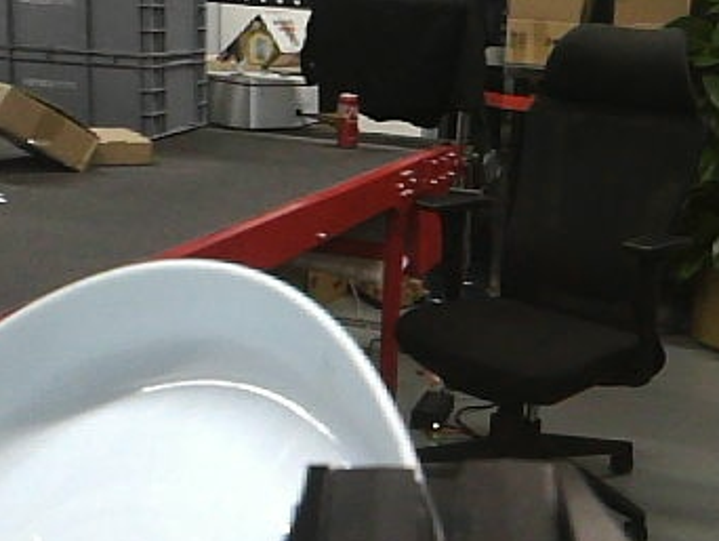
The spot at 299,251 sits seven feet from the camera.
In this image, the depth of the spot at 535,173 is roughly eight feet.
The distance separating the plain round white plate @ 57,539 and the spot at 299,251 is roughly six feet.
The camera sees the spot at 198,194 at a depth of seven feet.
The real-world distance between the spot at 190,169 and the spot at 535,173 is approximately three feet.
